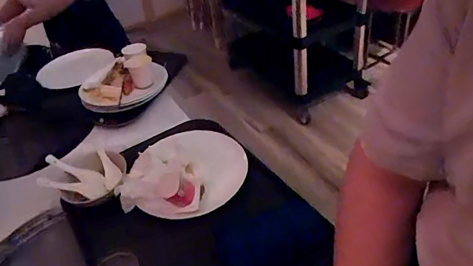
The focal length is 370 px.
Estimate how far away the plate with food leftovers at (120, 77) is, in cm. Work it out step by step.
Endpoints: (87, 109), (150, 56)
True span: about 23.2 cm
Apparent span = sqrt((150 - 87)^2 + (109 - 56)^2) = 82 px
Distance from the camera = focal length * true span / apparent span = 370 * 23.2 / 82 = 104.7 cm
